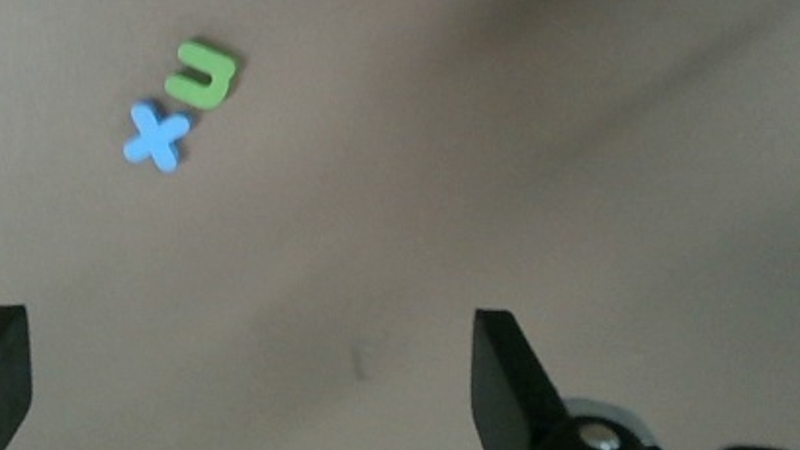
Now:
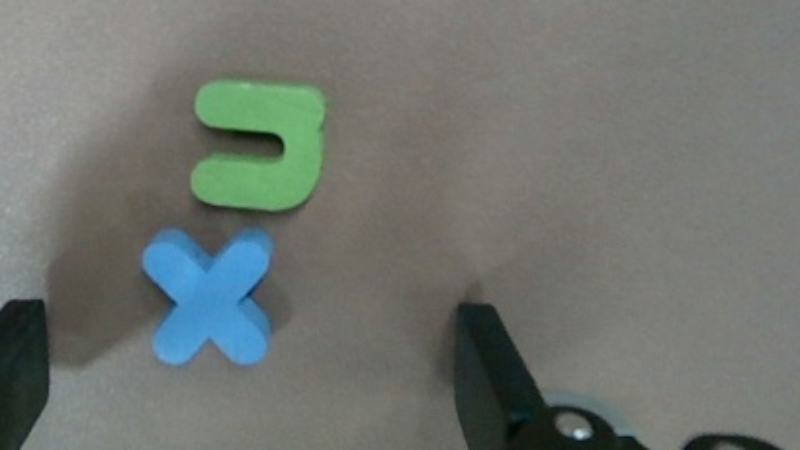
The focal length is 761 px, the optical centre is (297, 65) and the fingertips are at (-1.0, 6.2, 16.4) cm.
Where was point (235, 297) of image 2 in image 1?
[168, 140]
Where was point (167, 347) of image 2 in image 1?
[130, 153]
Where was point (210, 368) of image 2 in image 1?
[148, 169]
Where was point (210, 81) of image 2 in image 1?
[186, 42]
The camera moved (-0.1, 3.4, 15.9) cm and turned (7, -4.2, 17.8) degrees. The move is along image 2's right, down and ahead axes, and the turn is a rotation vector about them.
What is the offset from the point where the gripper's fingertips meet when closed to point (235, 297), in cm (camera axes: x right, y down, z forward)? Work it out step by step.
In image 1: (168, 140)
Lens distortion: small
With the camera's turn undone = (168, 140) rotated by (-7, 4.2, -17.8) degrees = (266, 261)
Disparity in y = 261 − 297 = -36 px
Pixels from centre = 261 − 65 = 196 px
Depth = (focal length × move down − pixels from centre × move ahead) / disparity = (761 × 3.4 − 196 × 15.9) / (-36) = (2587.4 − 3116.4) / (-36) = -529 / (-36) = 14.7 cm
Right of the camera = (x − centre x) × depth / focal length = (235 − 297) × 14.7 / 761 = -1.2 cm
Down from the camera = (y − centre y) × depth / focal length = (297 − 65) × 14.7 / 761 = 4.5 cm
From the fingertips = (right, down, depth) − fingertips = (-1.2, 4.5, 14.7) − (-1.0, 6.2, 16.4) = (-0.2, -1.7, -1.7) cm
Between the fingers? no
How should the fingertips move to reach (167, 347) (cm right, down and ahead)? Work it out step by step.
In image 1: (130, 153)
Lens distortion: small
With the camera's turn undone = (130, 153) rotated by (-7, 4.2, -17.8) degrees = (233, 285)
Disparity in x = 233 − 167 = 66 px
Pixels from centre = 233 − 297 = -64 px
Depth = (focal length × move right − pixels from centre × move ahead) / disparity = (761 × (-0.1) − (-64) × 15.9) / 66 = (-76.1 − (-1017.6)) / 66 = 941.5 / 66 = 14.3 cm
Right of the camera = (x − centre x) × depth / focal length = (167 − 297) × 14.3 / 761 = -2.4 cm
Down from the camera = (y − centre y) × depth / focal length = (347 − 65) × 14.3 / 761 = 5.3 cm
From the fingertips = (right, down, depth) − fingertips = (-2.4, 5.3, 14.3) − (-1.0, 6.2, 16.4) = (-1.4, -0.9, -2.1) cm
Between the fingers? maybe
